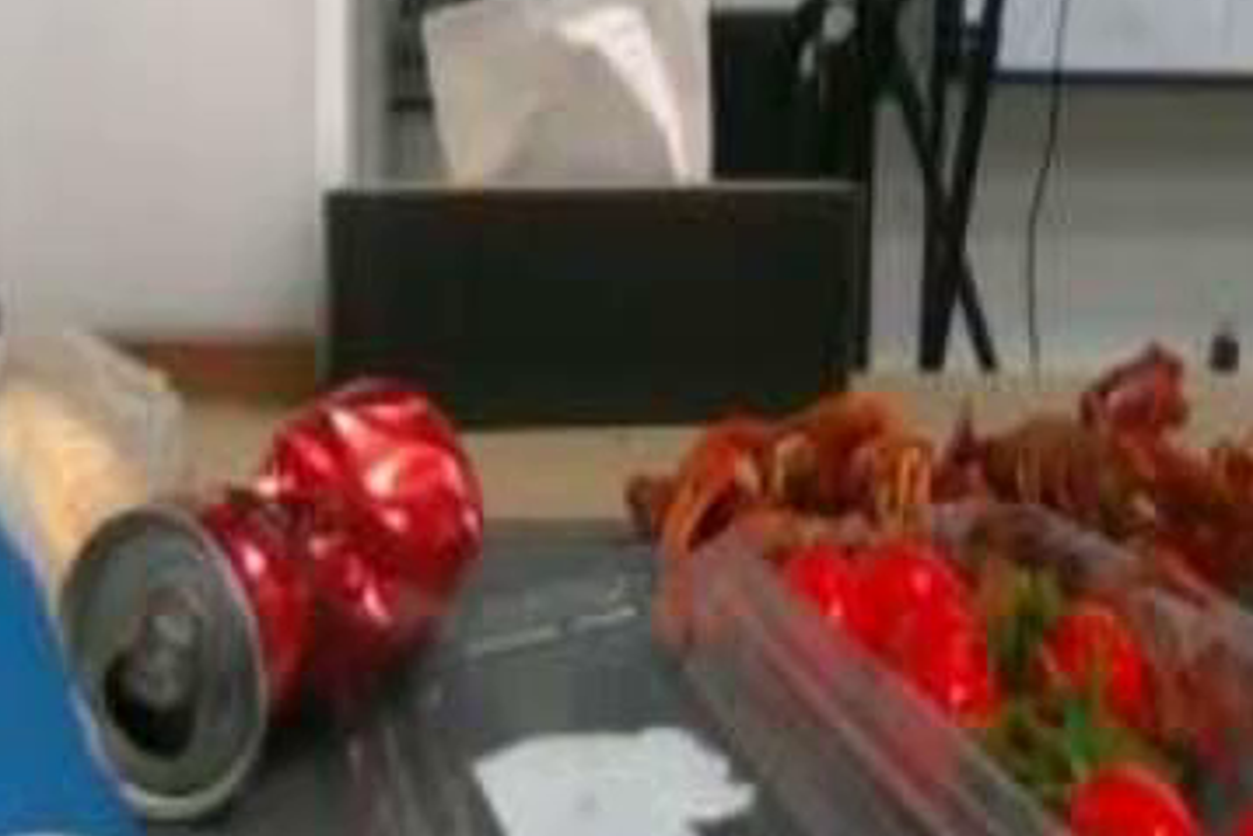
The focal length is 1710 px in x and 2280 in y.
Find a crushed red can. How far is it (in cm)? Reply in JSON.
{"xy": [257, 599], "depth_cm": 36.9}
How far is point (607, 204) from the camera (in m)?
0.715
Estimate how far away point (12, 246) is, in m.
0.781
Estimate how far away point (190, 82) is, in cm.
77.2
